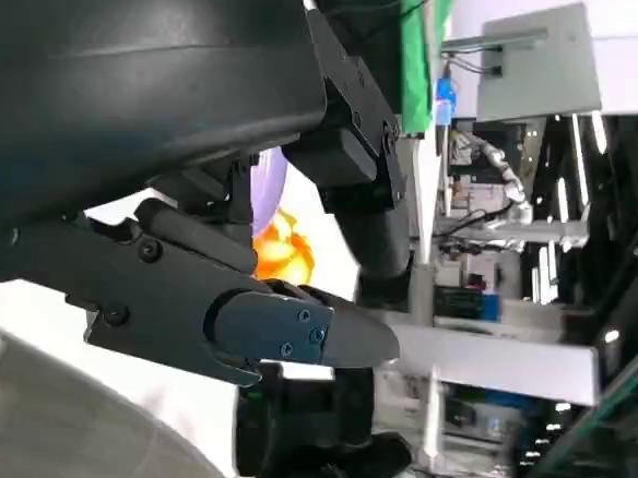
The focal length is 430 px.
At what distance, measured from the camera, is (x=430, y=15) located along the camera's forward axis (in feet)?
3.358

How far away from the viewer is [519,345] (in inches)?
119.04

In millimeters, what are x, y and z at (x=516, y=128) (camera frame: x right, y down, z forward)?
(1263, -715, 2705)

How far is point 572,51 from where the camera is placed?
139.0 cm

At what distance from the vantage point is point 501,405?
451.7 cm

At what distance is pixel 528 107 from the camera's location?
1.389 meters

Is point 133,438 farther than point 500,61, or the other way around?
point 500,61

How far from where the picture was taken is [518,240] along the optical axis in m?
2.502

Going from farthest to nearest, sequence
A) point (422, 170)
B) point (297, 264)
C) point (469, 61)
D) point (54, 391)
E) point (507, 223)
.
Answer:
1. point (507, 223)
2. point (469, 61)
3. point (422, 170)
4. point (297, 264)
5. point (54, 391)

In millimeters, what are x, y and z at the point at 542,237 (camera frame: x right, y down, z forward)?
(1281, -10, 2419)

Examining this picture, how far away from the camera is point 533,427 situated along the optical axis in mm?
4432

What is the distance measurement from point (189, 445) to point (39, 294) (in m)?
0.200

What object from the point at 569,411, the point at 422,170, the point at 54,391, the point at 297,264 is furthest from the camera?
the point at 569,411

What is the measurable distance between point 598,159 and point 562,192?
50.2 centimetres

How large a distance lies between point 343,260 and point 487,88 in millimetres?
1052

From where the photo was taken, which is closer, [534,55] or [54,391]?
[54,391]

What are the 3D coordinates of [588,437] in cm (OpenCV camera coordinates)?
(275.7, 204.3, 427.8)

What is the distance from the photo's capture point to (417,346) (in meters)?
3.322

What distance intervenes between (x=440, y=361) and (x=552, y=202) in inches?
107.60

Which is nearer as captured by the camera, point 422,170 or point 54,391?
point 54,391

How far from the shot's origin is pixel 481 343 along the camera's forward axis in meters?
3.136

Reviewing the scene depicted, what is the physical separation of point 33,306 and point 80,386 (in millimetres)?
62

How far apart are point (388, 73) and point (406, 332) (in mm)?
2697
